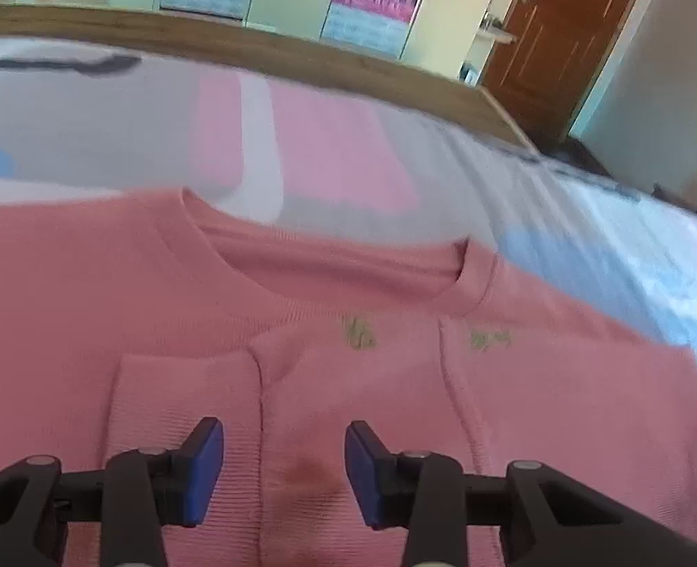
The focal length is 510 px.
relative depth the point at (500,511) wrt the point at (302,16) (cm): -200.3
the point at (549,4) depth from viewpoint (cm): 263.9
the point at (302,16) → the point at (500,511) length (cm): 238.5
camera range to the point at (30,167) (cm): 23.2
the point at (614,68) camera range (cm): 294.6
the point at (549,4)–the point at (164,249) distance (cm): 327.2
